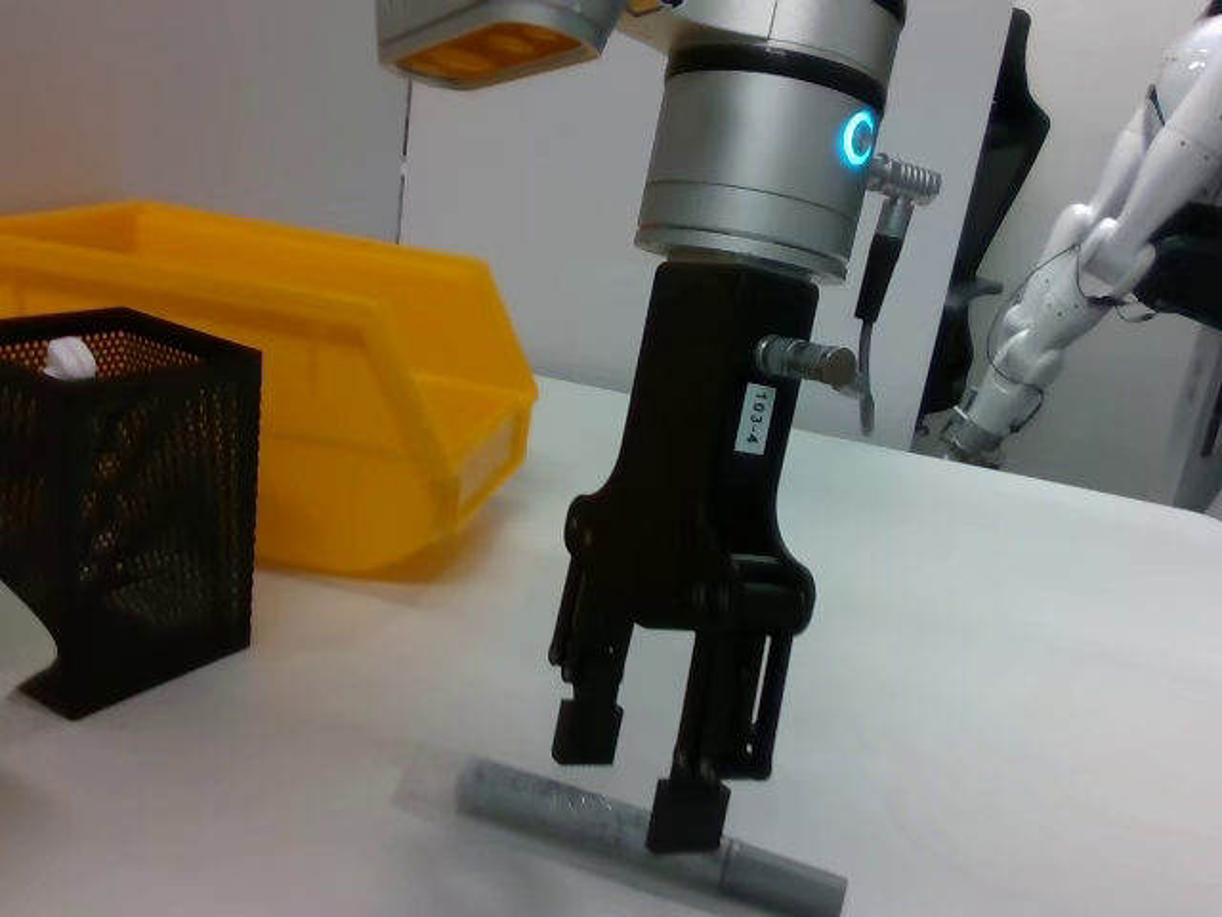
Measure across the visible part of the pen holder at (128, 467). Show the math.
True size ≈ 13.5 cm
Edges: (130, 310), (130, 696)
Size in the image = 696 - 310 = 386 px
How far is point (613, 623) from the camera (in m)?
0.301
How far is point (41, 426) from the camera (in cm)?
33.5
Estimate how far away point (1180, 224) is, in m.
1.809
